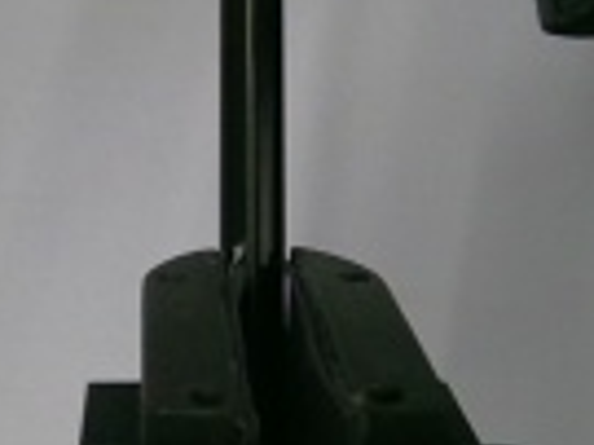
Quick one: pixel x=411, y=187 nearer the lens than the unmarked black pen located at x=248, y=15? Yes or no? no
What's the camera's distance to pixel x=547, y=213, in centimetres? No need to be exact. 23 centimetres
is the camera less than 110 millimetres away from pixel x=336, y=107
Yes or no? no
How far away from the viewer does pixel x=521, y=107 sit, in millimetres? 239 millimetres
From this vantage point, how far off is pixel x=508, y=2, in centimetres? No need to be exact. 25 centimetres
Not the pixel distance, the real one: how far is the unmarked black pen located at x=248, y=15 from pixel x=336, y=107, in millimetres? 139 millimetres
